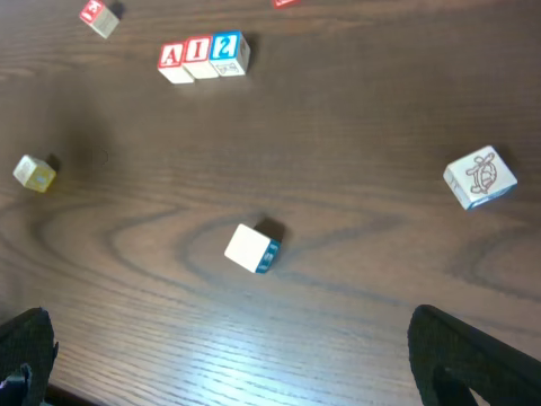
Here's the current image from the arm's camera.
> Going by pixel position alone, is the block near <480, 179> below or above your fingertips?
above
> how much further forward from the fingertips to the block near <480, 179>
15.7 cm
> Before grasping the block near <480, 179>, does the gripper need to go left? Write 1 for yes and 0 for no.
0
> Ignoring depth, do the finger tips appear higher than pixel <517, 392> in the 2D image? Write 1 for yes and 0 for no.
1
